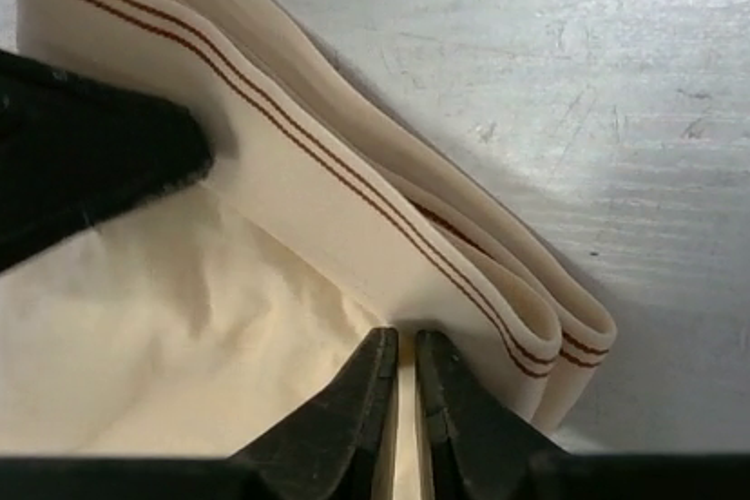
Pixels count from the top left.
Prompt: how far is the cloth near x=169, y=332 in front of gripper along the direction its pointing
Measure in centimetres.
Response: Approximately 2.1 centimetres.

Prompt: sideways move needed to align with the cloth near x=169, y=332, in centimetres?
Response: I'd say 6.0 centimetres to the left.

